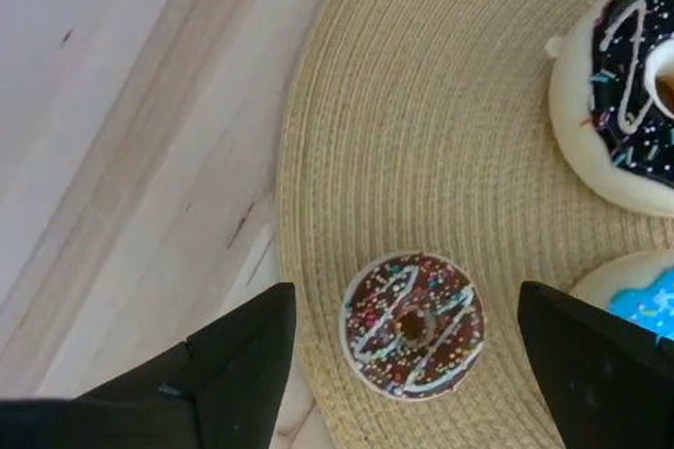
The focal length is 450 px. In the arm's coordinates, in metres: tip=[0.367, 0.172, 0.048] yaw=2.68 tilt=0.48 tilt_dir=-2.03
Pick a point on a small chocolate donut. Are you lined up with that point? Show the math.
Small chocolate donut: at (411, 327)
Going straight down, the gripper lands at: (410, 302)
Gap right in the image: about 0.000 m
Gap up in the image: about -0.008 m
Image right, in the arm's axes = (cos(yaw), sin(yaw)) = (cos(2.68), sin(2.68)) = (-0.895, 0.445)
Image up, in the arm's axes = (-sin(yaw), cos(yaw)) = (-0.445, -0.895)
Move = gap right * image right + gap up * image up = 0.000 * (-0.895, 0.445) + (-0.008) * (-0.445, -0.895) = (0.004, 0.007) m
Target = tip + move = (0.367, 0.172) + (0.004, 0.007) = (0.371, 0.179) m
Length of the move = sqrt(0.004^2 + 0.007^2) = 0.008 m
Lined up (within 0.02 m)? 0.008 < 0.02, so yes
